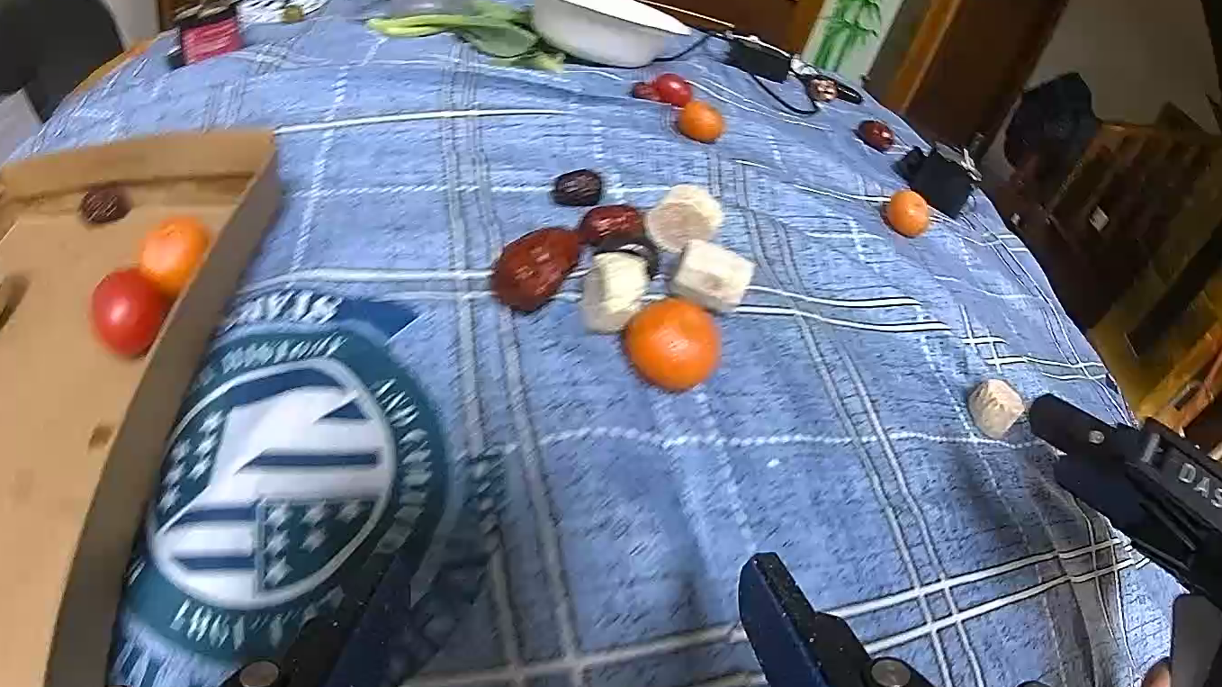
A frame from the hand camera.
How far would I have to move to get from the orange at (672,344) to the white bowl at (604,22) in a straight line (mm)?
The orange and the white bowl sit about 324 mm from each other.
how far the red tomato at (127,310) from the blue checked cloth at (578,483)
Give it in mm.
A straight line from the red tomato to the blue checked cloth would be 168 mm long.
For my lab report, what is the width of the orange (mm)?
For the orange, the width is 33 mm.
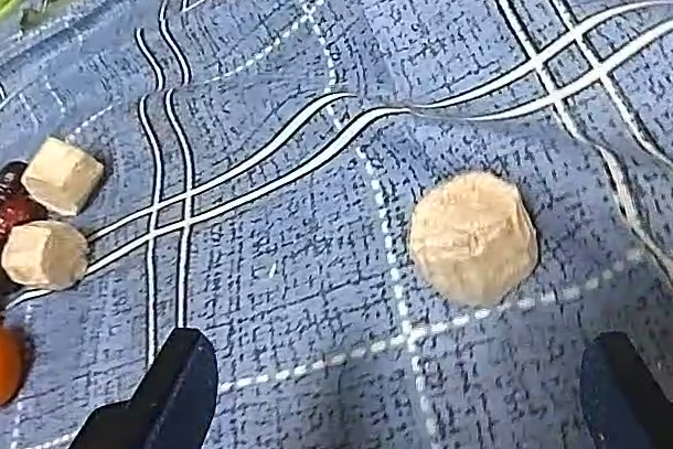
For my lab report, what is the width of the lone beige chunk (mm)?
For the lone beige chunk, the width is 29 mm.
